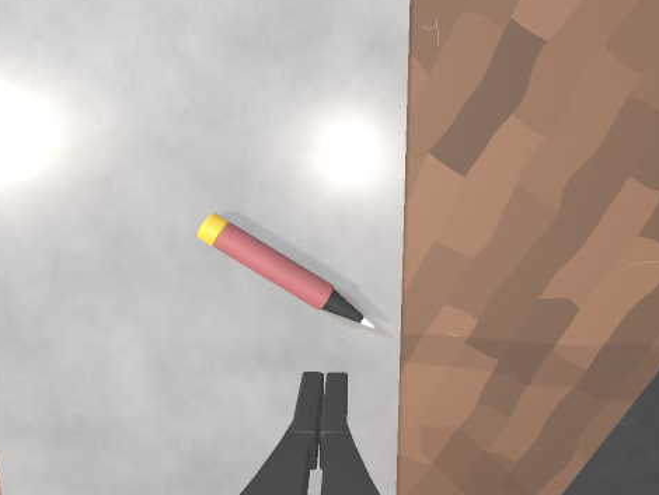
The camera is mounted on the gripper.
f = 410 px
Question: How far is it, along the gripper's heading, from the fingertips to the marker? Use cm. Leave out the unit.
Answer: 2.5

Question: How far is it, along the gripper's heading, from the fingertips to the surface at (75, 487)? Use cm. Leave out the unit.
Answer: 3.9

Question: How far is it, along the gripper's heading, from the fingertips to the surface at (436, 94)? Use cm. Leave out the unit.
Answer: 3.8

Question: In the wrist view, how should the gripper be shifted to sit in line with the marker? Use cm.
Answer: left by 2.3, up by 4.2

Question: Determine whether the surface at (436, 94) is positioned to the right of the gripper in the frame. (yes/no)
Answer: yes

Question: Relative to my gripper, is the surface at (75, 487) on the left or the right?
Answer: left

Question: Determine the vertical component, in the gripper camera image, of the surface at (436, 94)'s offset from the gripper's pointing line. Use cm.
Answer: up by 11.7

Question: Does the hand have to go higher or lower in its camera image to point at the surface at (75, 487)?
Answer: down

